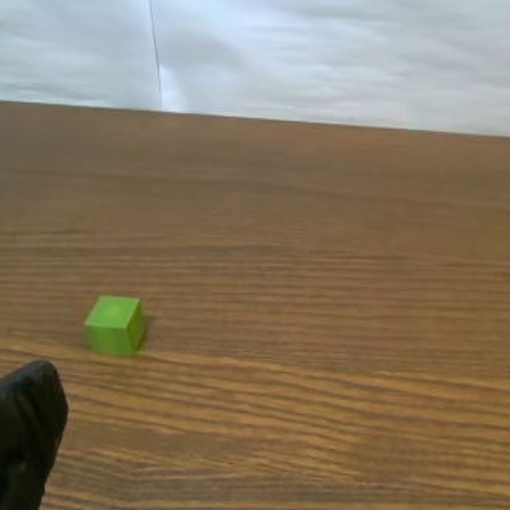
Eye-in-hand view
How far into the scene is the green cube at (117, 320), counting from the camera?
I'd estimate 31.3 centimeters.
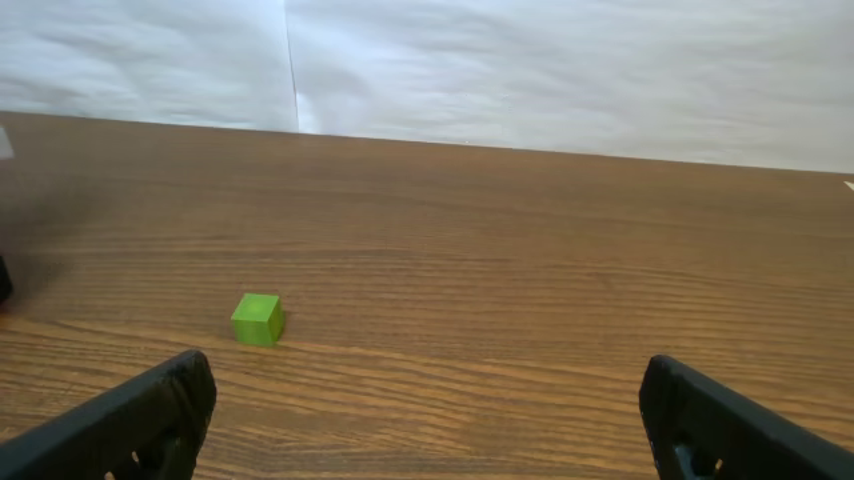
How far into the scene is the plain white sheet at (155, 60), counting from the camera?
I'd estimate 60.6 centimeters.
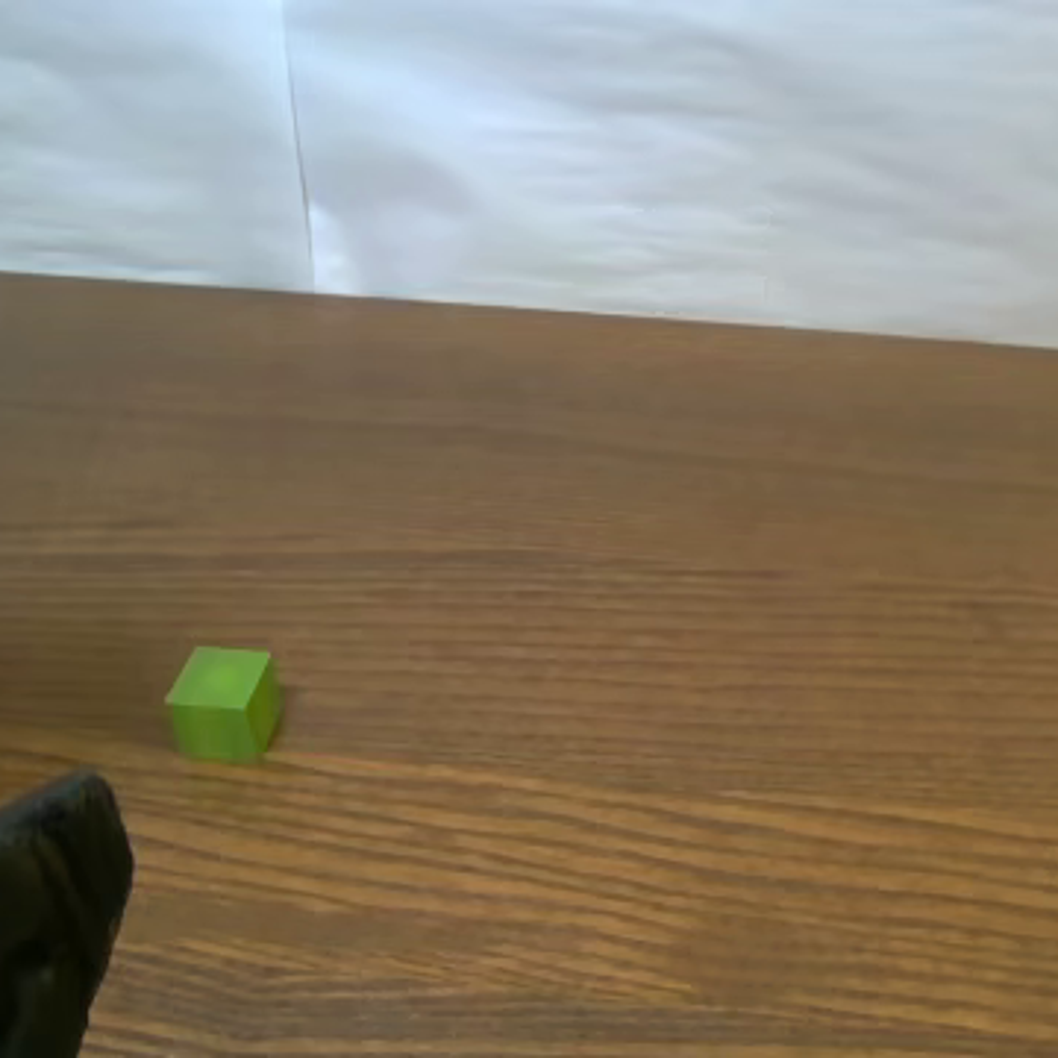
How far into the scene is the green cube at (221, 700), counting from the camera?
I'd estimate 31.2 centimeters.
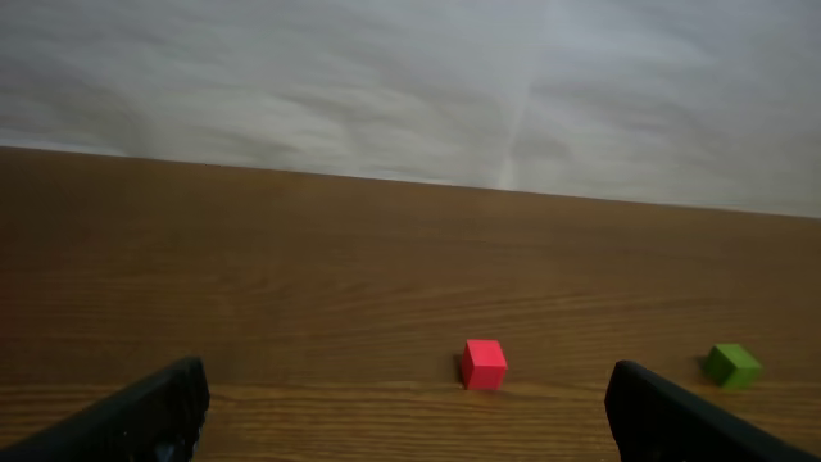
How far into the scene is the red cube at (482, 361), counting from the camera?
I'd estimate 31.2 centimeters.
